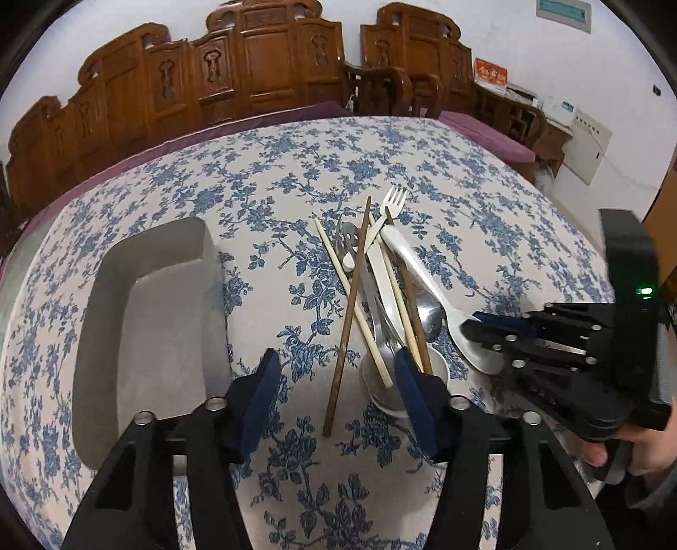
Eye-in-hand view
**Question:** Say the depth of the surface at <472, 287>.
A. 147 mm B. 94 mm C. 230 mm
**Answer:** C.

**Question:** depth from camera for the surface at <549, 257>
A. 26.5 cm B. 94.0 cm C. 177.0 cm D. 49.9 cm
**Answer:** A.

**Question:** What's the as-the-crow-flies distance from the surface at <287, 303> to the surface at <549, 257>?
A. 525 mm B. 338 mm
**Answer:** B.

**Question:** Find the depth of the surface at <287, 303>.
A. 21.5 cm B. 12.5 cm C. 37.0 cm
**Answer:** A.

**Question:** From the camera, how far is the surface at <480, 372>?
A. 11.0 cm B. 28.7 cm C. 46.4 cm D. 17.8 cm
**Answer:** D.

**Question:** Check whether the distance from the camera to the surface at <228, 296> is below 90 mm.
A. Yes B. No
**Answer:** B.

